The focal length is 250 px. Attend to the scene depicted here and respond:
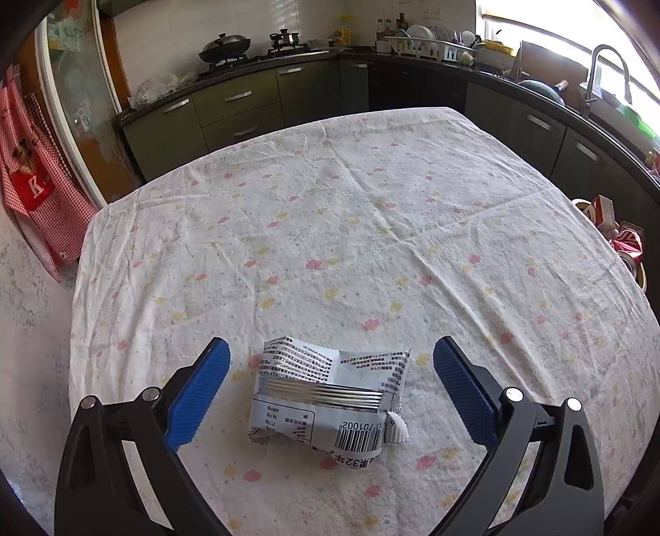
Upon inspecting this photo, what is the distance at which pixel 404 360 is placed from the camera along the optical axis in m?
0.111

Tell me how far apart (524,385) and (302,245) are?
183 mm

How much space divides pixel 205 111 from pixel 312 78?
62.5 centimetres

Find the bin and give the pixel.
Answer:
(610, 235)

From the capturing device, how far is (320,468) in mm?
97

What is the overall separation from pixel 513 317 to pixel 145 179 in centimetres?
156.2

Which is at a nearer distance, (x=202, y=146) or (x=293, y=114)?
(x=202, y=146)

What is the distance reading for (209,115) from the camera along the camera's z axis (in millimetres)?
1037

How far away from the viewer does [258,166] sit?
26.8 cm

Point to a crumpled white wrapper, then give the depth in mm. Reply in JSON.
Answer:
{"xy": [330, 396], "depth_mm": 95}

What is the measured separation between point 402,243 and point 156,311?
194mm

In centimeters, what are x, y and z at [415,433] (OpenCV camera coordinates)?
(4.4, 8.2, 10.3)

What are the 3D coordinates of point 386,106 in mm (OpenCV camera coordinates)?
(299, -830, 1057)

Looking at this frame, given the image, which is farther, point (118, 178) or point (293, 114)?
point (293, 114)

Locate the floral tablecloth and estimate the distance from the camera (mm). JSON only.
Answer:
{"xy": [350, 231], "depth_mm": 194}

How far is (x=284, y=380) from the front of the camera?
3.97 inches

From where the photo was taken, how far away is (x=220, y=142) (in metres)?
1.175

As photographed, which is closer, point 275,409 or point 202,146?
point 275,409

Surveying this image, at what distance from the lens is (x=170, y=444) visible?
0.170 feet

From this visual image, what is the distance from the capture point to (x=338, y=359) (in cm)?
12.2
